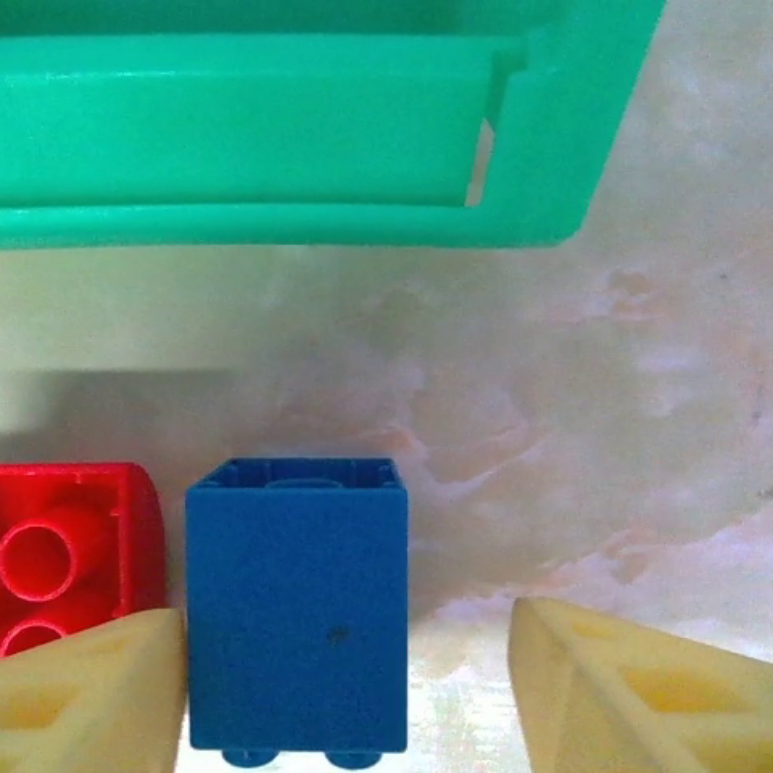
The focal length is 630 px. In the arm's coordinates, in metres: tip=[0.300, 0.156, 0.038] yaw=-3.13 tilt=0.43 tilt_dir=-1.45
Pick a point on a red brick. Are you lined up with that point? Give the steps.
Red brick: at (42, 564)
Where the gripper would land: (348, 633)
Error right in the image: about -0.051 m
Error up in the image: about 0.008 m
Image right, in the arm's axes = (cos(yaw), sin(yaw)) = (cos(-3.13), sin(-3.13)) = (-1.000, -0.012)
Image up, in the arm's axes = (-sin(yaw), cos(yaw)) = (0.012, -1.000)
Move = error right * image right + error up * image up = -0.051 * (-1.000, -0.012) + 0.008 * (0.012, -1.000) = (0.051, -0.007) m
Target = tip + move = (0.300, 0.156) + (0.051, -0.007) = (0.351, 0.149) m
Length of the move = sqrt(0.051^2 + (-0.007)^2) = 0.051 m
Lined up (within 0.02 m)? 0.051 >= 0.02, so no
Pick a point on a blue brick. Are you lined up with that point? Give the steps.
Blue brick: at (297, 620)
Where the gripper would land: (348, 633)
Error right in the image: about -0.007 m
Error up in the image: about 0.004 m
Image right, in the arm's axes = (cos(yaw), sin(yaw)) = (cos(-3.13), sin(-3.13)) = (-1.000, -0.012)
Image up, in the arm's axes = (-sin(yaw), cos(yaw)) = (0.012, -1.000)
Move = error right * image right + error up * image up = -0.007 * (-1.000, -0.012) + 0.004 * (0.012, -1.000) = (0.007, -0.004) m
Target = tip + move = (0.300, 0.156) + (0.007, -0.004) = (0.307, 0.152) m
Length of the move = sqrt(0.007^2 + (-0.004)^2) = 0.008 m
Lined up (within 0.02 m)? 0.008 < 0.02, so yes
